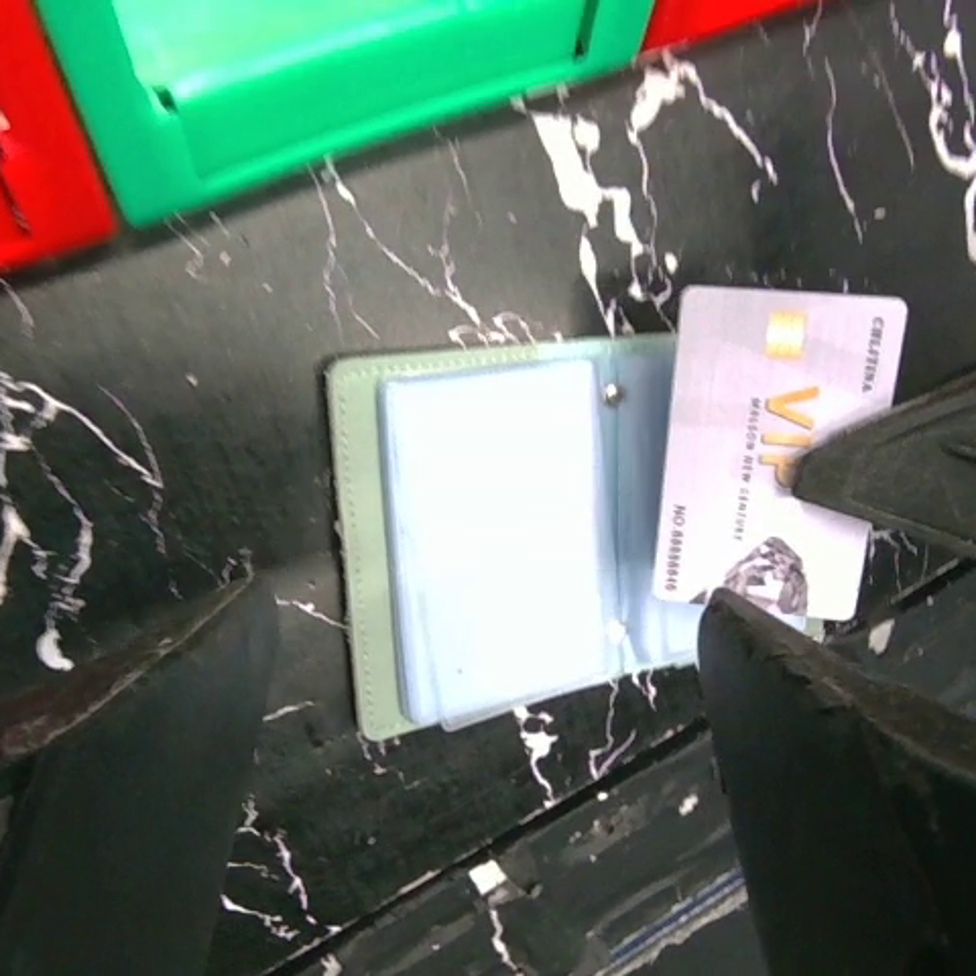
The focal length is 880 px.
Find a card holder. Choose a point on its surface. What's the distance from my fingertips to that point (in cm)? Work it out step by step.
Where the fingertips would meet: at (480, 601), depth ≈ 14.9 cm
Card holder: at (501, 594), depth ≈ 24.4 cm
Forward = object depth - fingertip depth = 24.4 - 14.9 = 9.5 cm
Right of the fingertips ≈ 0.4 cm
Down from the fingertips ≈ 0.9 cm
Distance = sqrt(forward^2 + right^2 + down^2) = sqrt(9.5^2 + 0.4^2 + 0.9^2) = 9.6 cm
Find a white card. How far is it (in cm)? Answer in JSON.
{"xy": [787, 354], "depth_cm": 21.7}
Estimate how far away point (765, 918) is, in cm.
11.2
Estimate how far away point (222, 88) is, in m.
0.156
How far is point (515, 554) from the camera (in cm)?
24.4
